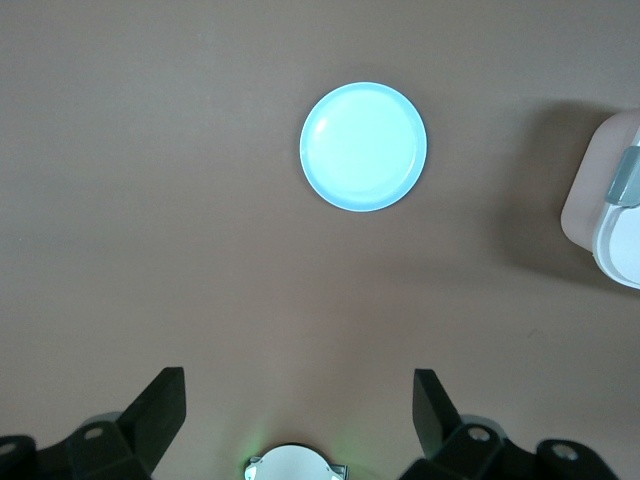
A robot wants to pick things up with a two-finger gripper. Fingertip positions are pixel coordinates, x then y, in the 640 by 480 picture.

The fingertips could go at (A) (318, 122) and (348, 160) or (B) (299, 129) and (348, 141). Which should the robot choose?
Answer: B

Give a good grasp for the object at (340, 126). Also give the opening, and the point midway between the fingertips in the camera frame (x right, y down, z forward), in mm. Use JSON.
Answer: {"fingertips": [[365, 130], [375, 76]], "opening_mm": 76, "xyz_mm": [70, -206, 568]}

